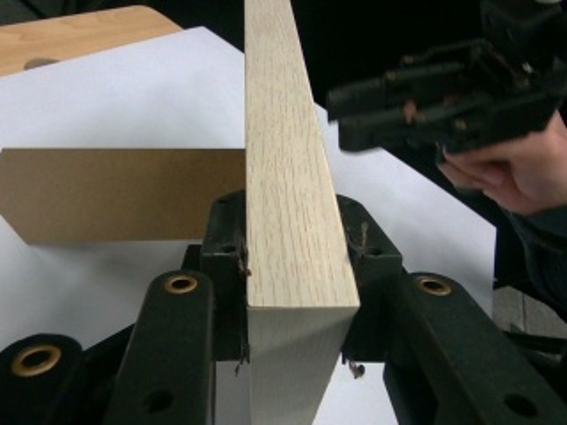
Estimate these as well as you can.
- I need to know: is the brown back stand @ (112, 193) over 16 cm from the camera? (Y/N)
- Y
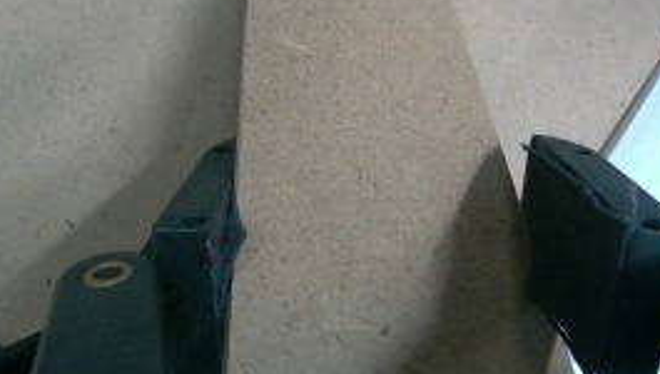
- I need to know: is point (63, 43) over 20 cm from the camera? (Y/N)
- N
